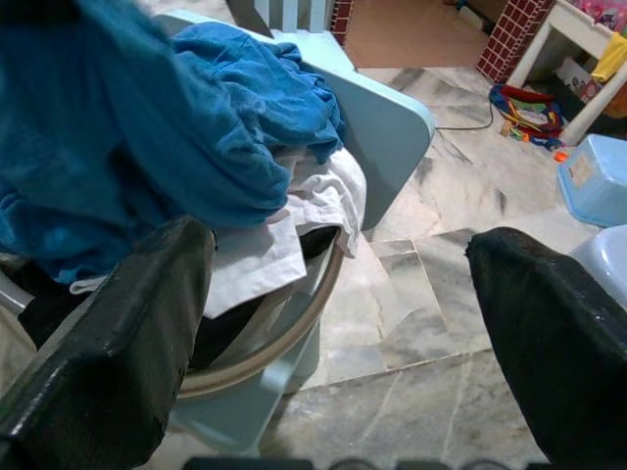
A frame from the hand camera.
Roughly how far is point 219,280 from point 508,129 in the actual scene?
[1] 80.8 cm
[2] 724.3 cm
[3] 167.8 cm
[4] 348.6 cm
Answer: [3]
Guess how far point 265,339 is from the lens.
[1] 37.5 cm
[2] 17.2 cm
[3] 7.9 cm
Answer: [1]
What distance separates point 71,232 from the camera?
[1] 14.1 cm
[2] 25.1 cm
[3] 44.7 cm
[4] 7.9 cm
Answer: [2]
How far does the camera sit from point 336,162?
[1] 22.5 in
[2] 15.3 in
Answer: [2]
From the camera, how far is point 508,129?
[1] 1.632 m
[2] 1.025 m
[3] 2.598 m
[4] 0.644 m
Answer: [1]
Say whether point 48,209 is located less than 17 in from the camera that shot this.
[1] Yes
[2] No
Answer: [1]
